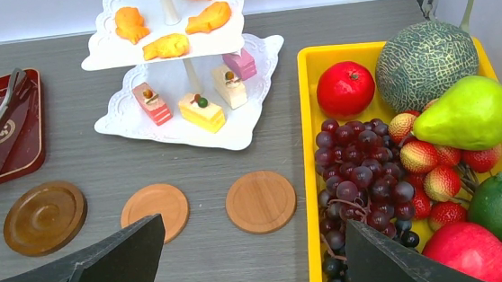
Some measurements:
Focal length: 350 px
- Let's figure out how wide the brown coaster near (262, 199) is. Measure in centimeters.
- 9 centimeters
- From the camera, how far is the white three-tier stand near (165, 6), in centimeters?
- 44 centimeters
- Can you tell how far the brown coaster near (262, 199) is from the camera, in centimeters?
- 45 centimeters
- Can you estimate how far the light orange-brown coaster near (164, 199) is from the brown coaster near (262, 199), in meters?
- 0.13 meters
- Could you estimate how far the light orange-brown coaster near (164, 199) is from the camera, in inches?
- 18 inches
